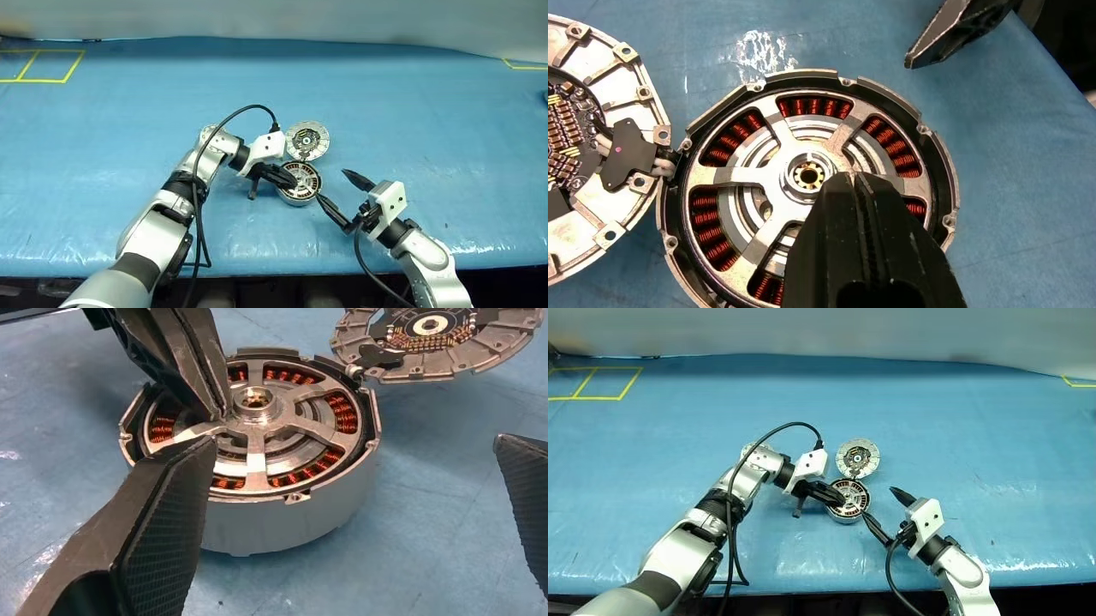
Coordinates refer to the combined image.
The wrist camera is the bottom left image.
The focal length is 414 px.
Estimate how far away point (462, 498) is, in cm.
16.4
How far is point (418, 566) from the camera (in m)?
0.142
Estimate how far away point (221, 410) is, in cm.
15.1
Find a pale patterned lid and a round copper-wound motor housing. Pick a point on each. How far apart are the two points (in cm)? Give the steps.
Pale patterned lid: at (437, 322), depth: about 19.8 cm
Round copper-wound motor housing: at (283, 517), depth: about 12.4 cm
Difference across the image: about 10.0 cm
Depth difference = 19.8 - 12.4 = 7.4 cm
Straight-line distance = sqrt(difference across the image^2 + depth difference^2) = sqrt(10.0^2 + 7.4^2) = 12.4 cm
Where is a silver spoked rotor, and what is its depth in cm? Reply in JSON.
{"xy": [256, 426], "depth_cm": 15.3}
